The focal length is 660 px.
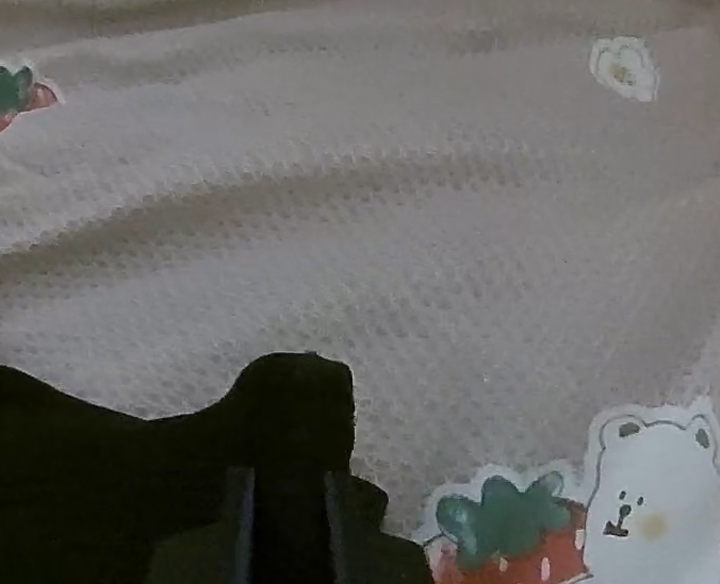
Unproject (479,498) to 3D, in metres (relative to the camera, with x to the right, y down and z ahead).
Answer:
(0.029, 0.048, 0.147)

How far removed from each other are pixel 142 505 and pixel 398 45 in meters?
0.219

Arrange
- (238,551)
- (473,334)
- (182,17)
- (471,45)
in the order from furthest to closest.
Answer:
1. (182,17)
2. (471,45)
3. (473,334)
4. (238,551)

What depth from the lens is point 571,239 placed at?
19.8cm

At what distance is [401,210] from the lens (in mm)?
205

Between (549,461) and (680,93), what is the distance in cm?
18.5

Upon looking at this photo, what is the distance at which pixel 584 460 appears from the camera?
5.95 inches

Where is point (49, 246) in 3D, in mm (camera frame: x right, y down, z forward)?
(-100, -16, 194)

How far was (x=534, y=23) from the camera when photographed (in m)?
0.279

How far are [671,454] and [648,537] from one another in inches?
0.93

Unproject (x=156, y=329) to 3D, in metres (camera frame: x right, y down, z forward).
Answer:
(-0.057, 0.010, 0.177)

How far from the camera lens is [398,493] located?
0.149 m

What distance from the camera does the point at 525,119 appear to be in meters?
0.237

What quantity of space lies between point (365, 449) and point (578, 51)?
205 mm

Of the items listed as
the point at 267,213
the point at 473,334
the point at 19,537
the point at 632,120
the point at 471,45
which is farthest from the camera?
the point at 471,45

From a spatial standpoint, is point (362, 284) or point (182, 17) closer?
point (362, 284)

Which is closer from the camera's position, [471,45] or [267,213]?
[267,213]

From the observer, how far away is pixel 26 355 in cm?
17.1

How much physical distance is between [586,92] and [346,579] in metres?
0.223

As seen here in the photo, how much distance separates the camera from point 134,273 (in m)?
0.189

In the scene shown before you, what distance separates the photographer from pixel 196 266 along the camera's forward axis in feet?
0.627

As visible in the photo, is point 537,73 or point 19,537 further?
point 537,73

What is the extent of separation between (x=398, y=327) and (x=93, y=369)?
0.085 meters
